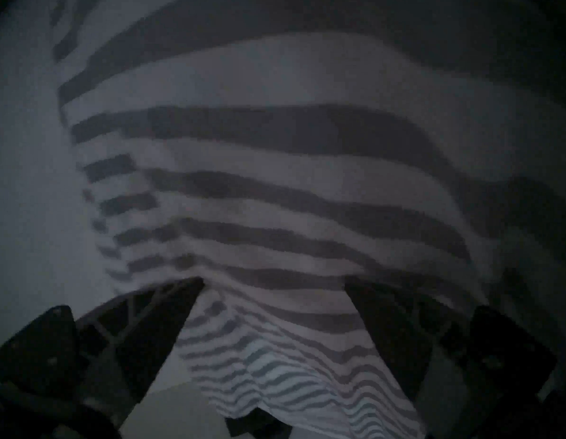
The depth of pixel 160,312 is 0.077 m.
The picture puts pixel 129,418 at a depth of 0.459 m.
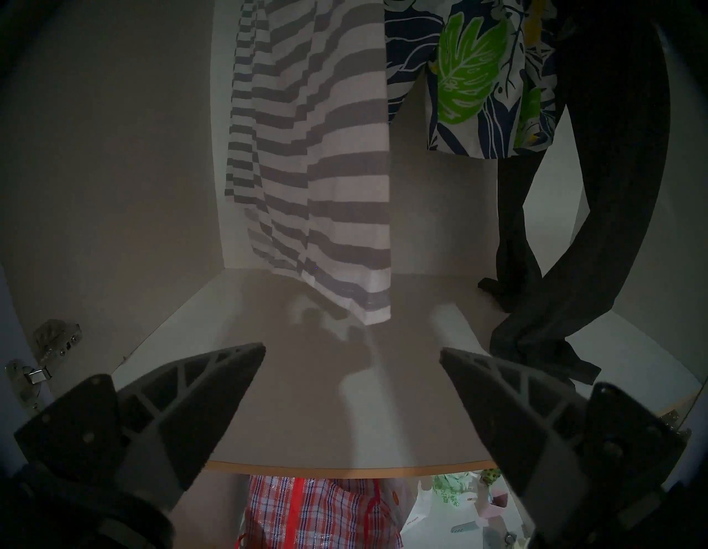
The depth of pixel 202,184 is 0.571 m.
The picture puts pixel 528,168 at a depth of 0.446 m.
